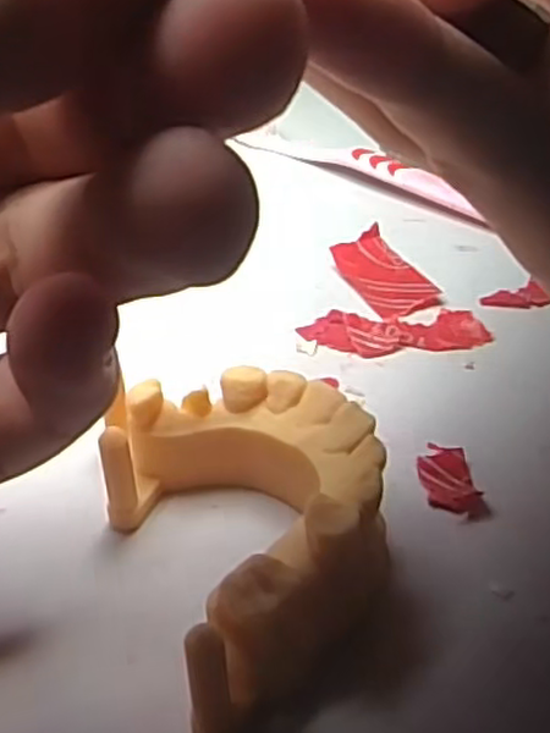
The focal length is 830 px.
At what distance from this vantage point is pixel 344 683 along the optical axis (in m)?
0.117

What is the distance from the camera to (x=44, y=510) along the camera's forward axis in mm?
150

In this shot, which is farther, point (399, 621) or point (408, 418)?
point (408, 418)

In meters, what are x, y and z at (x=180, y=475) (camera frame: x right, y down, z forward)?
(-0.017, 0.020, 0.151)

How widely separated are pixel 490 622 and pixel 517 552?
1.5 centimetres

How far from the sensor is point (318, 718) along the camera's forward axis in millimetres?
113

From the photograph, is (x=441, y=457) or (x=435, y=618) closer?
(x=435, y=618)

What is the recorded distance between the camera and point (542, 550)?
0.136 m

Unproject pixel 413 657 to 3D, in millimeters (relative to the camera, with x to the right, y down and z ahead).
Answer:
(20, 42, 120)

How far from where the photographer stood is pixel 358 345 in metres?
0.187

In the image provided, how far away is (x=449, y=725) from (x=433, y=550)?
31mm

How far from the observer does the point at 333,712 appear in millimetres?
114

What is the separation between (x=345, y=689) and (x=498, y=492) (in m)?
0.049

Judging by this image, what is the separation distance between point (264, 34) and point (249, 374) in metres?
0.078

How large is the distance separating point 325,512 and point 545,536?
4.4cm

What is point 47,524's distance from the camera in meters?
0.147

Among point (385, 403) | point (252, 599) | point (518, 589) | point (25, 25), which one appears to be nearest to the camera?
point (25, 25)

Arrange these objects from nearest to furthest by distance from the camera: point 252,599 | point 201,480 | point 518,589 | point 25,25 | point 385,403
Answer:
point 25,25 < point 252,599 < point 518,589 < point 201,480 < point 385,403

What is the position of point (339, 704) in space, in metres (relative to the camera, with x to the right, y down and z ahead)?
(0.009, 0.046, 0.115)

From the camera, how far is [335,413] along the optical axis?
139 mm

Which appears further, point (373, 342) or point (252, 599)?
point (373, 342)

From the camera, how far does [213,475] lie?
0.496 ft
